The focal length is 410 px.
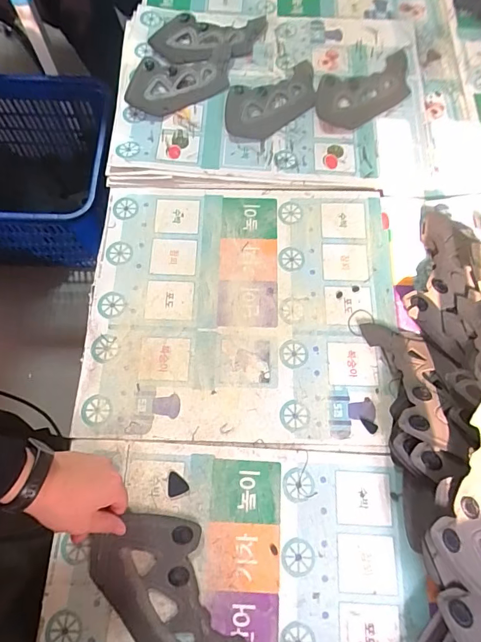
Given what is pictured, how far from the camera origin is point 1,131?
146.8 cm

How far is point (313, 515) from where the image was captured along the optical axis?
50.7 centimetres

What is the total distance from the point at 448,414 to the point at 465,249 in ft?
0.869

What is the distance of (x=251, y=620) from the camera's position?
0.467 metres

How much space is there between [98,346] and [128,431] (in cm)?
12.6

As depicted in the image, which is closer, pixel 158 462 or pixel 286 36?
pixel 158 462

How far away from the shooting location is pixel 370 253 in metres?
0.641

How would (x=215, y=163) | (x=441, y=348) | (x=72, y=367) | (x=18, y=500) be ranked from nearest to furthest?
(x=18, y=500), (x=441, y=348), (x=215, y=163), (x=72, y=367)

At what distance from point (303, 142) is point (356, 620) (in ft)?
2.289

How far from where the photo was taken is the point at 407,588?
19.00 inches

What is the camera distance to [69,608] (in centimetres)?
46.5

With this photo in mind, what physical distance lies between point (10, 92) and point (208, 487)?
1.451 metres

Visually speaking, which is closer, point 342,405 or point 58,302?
point 342,405

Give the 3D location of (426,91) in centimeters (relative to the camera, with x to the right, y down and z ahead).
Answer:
(35.4, -43.6, 78.3)

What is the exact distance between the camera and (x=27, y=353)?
1415mm

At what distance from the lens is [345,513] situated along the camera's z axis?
510 millimetres

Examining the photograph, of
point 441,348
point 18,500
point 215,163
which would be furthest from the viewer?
point 215,163

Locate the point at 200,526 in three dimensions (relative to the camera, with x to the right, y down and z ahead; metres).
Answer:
(-0.048, 0.247, 0.496)

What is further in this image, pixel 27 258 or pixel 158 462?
pixel 27 258

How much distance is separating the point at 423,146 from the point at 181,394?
598 mm

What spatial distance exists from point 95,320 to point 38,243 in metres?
0.844

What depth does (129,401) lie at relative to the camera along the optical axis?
1.793 ft

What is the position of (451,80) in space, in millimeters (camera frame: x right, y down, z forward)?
(415, -473, 810)
